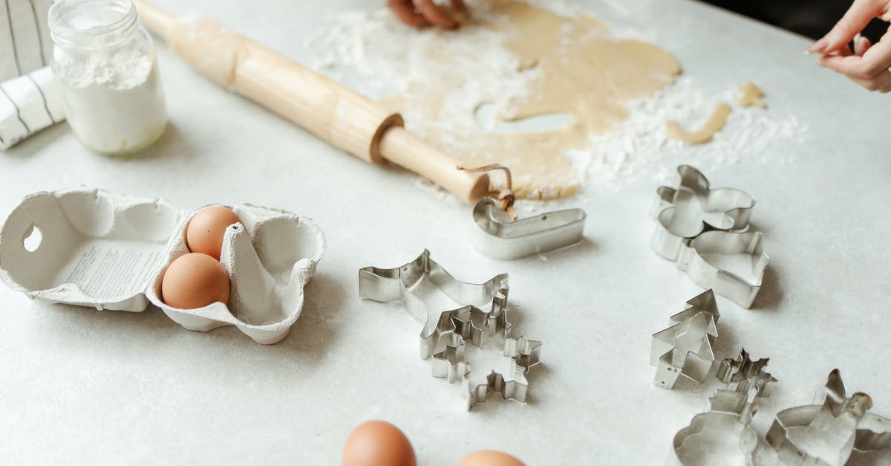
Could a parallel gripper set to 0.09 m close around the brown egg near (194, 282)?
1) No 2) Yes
2
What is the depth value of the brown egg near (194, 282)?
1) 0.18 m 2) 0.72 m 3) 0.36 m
2
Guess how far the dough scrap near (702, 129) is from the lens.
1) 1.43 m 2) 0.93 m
2
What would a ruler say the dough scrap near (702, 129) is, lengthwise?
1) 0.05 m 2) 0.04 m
1
